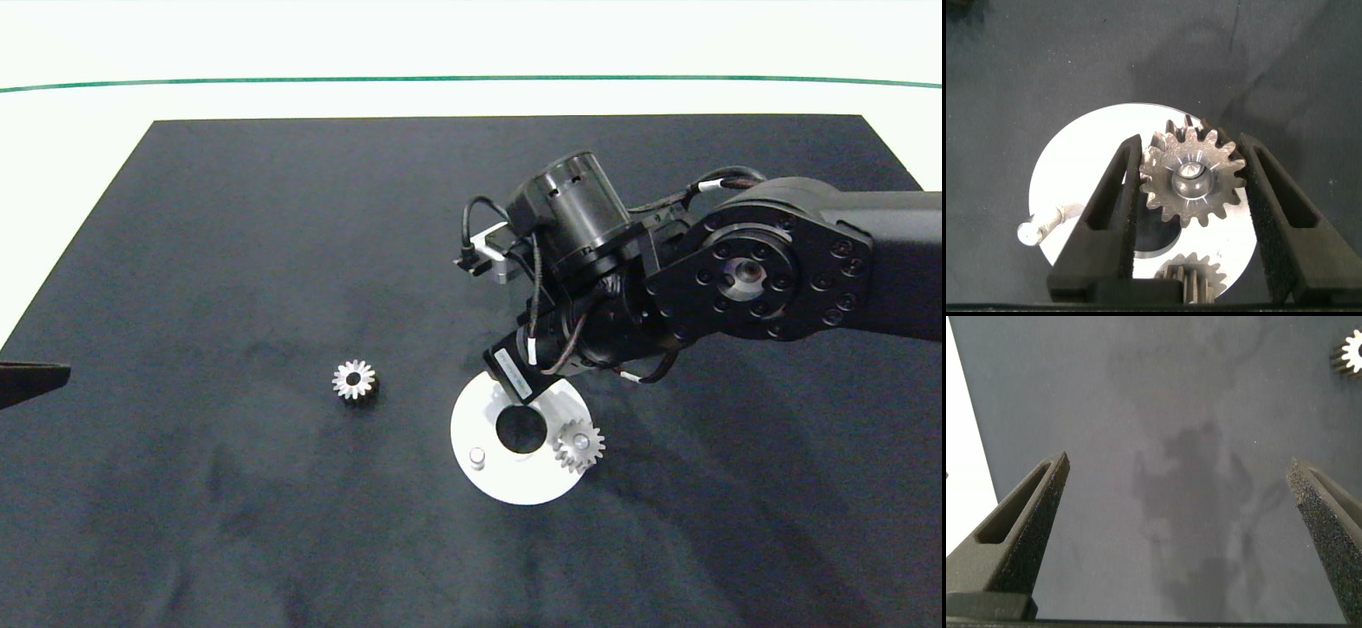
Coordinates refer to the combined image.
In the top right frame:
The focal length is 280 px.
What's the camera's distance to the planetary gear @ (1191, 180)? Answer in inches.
Looks like 4.4in.

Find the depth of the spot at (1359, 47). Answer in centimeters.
About 13.1cm.

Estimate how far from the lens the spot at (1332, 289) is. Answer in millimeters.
61mm from the camera.

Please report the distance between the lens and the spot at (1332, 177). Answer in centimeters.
Around 14.9cm.

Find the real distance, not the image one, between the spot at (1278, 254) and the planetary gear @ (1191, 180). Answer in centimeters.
Close to 4.3cm.

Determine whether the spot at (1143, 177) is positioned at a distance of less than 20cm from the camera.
Yes

